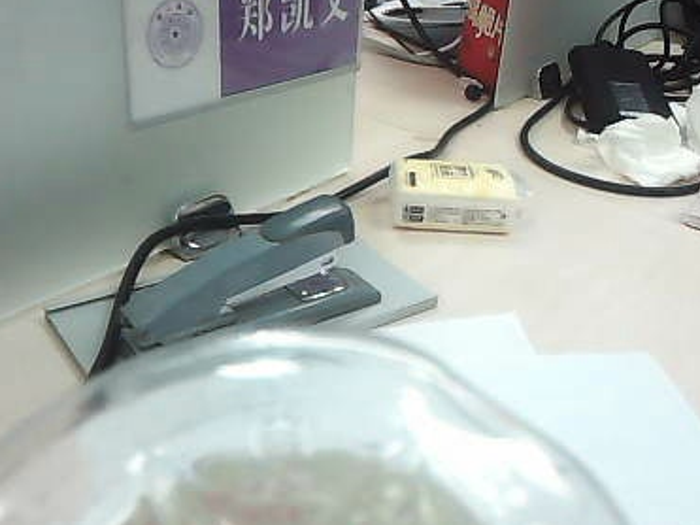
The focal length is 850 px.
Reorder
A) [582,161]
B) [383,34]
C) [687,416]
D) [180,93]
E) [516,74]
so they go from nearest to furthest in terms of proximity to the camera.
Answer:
[687,416], [180,93], [582,161], [516,74], [383,34]

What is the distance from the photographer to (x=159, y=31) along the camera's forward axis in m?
0.430

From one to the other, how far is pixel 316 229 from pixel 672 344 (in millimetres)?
198

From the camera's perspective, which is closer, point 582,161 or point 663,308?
point 663,308

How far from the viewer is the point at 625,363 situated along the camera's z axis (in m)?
0.429

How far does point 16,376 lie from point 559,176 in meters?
0.403

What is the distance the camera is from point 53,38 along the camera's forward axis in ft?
1.287

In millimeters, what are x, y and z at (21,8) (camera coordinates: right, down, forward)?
(-141, -109, 376)

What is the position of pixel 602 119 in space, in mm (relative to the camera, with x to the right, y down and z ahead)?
(208, -117, 695)

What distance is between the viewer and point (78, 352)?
1.340 ft

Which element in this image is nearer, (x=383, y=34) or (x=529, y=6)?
(x=529, y=6)

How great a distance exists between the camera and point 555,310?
0.469 m

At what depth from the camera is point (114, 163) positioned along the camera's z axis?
44.6cm

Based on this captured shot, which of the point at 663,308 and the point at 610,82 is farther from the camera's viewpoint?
the point at 610,82

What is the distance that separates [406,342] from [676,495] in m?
0.145

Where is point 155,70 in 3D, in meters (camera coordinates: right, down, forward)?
(-0.098, -0.097, 0.438)

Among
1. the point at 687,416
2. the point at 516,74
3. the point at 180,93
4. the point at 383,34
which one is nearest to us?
the point at 687,416

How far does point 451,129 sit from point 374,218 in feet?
0.556

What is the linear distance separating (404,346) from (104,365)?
14.2 centimetres

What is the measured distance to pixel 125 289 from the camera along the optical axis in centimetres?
43.9

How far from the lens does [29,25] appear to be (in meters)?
0.381

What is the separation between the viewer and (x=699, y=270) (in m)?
0.518

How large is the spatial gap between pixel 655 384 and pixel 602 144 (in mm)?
290
